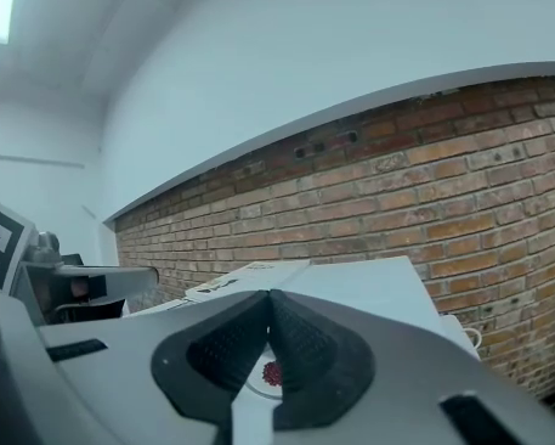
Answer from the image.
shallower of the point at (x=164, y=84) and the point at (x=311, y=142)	The point at (x=311, y=142).
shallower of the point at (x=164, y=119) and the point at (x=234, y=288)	The point at (x=234, y=288).
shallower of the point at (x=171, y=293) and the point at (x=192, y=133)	The point at (x=192, y=133).
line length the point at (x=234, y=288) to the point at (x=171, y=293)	1079 millimetres.
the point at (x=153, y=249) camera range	1220 millimetres.
